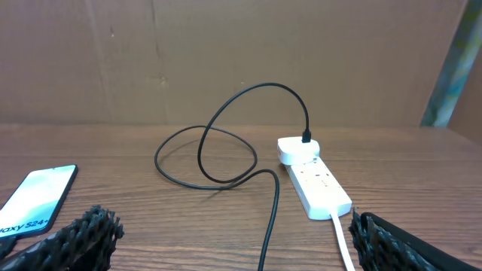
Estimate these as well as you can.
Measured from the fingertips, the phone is 389 millimeters away.
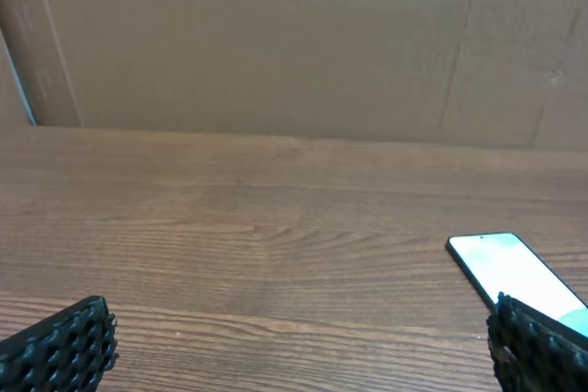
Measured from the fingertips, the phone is 317 millimeters away.
